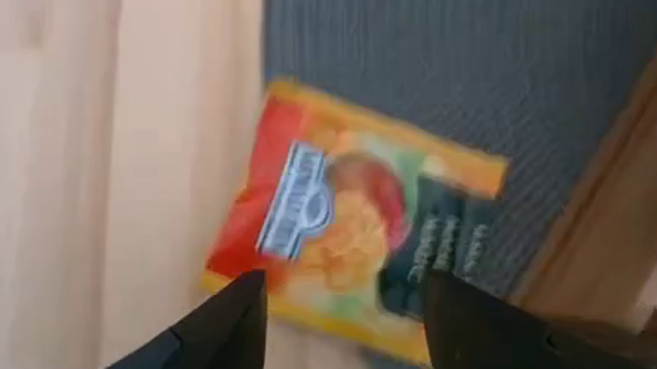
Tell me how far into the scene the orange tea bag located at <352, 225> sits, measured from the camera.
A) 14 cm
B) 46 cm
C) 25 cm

A) 14 cm

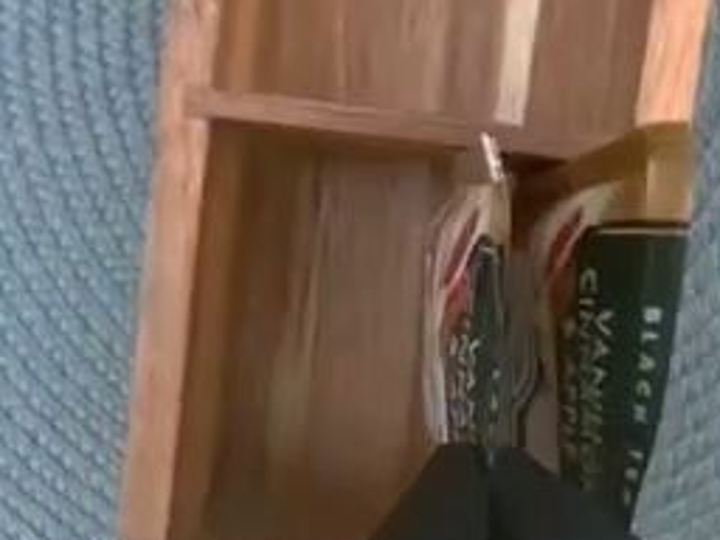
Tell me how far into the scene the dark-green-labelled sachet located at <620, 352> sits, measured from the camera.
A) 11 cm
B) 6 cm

A) 11 cm

